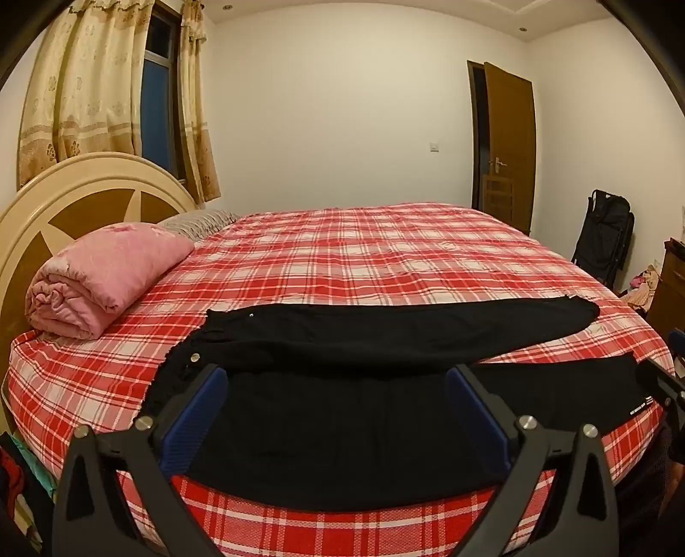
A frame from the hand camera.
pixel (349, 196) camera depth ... 87.6in
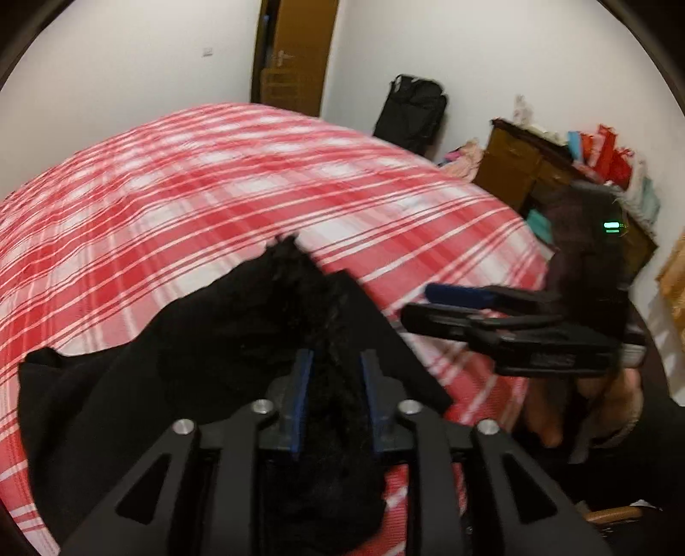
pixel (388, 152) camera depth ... 23.9in
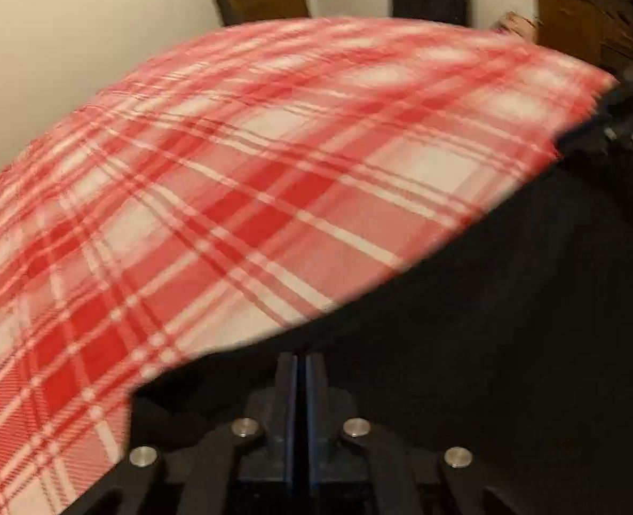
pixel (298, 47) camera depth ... 20.6in
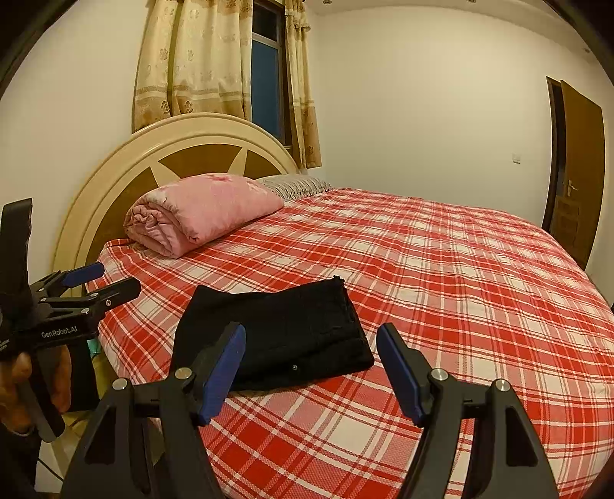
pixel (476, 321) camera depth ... 14.5in
